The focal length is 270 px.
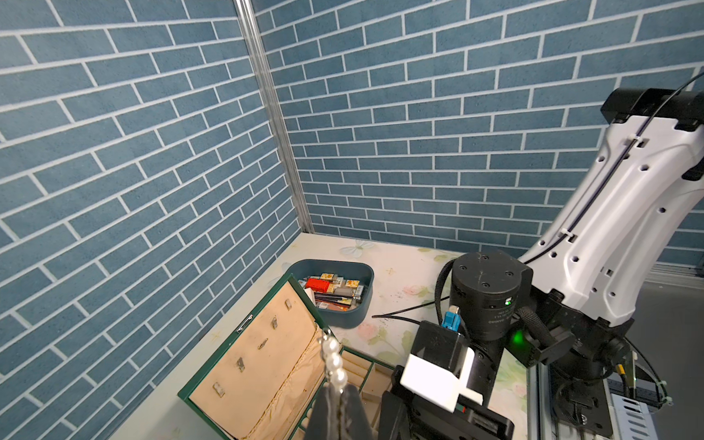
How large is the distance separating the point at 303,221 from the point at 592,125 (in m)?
0.837

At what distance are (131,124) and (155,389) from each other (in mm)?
545

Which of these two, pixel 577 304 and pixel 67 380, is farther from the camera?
pixel 67 380

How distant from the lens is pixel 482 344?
0.265 metres

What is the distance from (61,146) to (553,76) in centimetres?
89.2

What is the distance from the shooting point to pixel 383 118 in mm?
735

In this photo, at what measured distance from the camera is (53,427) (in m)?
0.446

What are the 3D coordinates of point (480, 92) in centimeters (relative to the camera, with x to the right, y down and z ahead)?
(27.2, -25.2, 61.1)

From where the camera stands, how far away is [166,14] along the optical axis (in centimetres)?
58.6

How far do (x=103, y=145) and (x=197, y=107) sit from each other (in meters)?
0.221

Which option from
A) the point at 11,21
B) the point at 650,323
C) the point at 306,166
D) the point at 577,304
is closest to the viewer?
the point at 577,304

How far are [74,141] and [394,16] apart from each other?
0.657 metres

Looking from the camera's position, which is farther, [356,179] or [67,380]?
[356,179]

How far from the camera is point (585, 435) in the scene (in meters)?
0.410

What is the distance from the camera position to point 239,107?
2.529 feet

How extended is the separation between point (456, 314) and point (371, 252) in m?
0.602

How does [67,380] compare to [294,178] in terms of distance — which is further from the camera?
[294,178]

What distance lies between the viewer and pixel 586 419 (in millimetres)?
417

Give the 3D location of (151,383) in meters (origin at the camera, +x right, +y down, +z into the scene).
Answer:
(-0.470, 0.358, 0.598)

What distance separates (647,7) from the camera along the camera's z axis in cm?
46.8

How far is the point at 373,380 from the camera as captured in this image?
1.537 feet

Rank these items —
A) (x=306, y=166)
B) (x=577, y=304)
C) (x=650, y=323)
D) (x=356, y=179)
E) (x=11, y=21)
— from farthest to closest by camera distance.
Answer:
(x=306, y=166), (x=356, y=179), (x=650, y=323), (x=11, y=21), (x=577, y=304)

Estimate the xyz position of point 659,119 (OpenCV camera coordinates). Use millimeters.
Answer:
(276, -84, 267)
